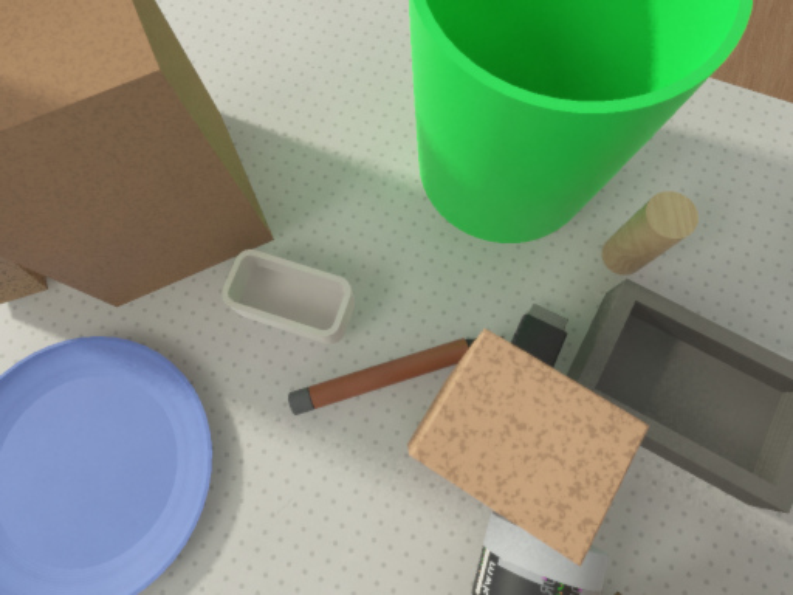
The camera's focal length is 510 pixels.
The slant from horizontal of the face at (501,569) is 51 degrees.
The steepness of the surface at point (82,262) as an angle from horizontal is 90 degrees.
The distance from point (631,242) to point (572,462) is 0.171 metres.
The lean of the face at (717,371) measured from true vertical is 89 degrees.
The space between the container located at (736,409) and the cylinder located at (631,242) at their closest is 0.014 metres.
